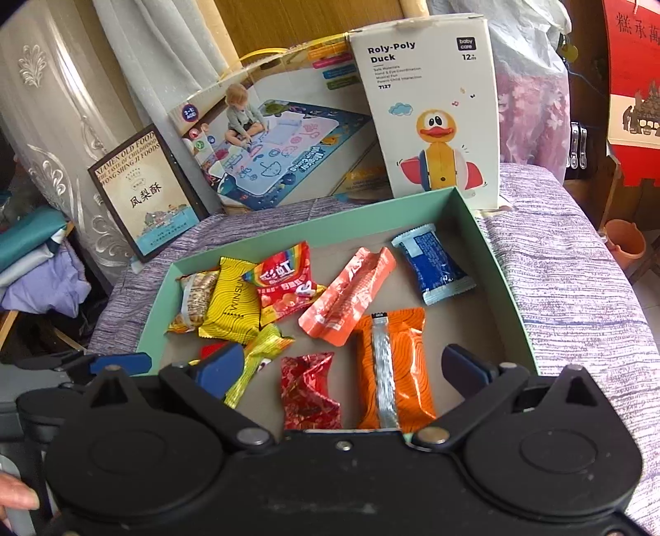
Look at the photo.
[INFO] viewer distance to the spot at pixel [159, 214]: 19.5 inches
[INFO] distance from camera to the spot at pixel [440, 109]: 10.7 inches
[INFO] estimated 3D distance, the spot at pixel [542, 228] to the spot at pixel [159, 214]: 24.3 inches
[INFO] the spot at pixel [521, 58] depth estimate: 12.2 inches
[INFO] nearer the camera, the spot at pixel [131, 224] or the spot at pixel [133, 254]: the spot at pixel [131, 224]
[INFO] camera-to-spot at pixel [263, 137] distance: 15.9 inches
[INFO] depth of the spot at pixel [542, 228]: 12.4 inches
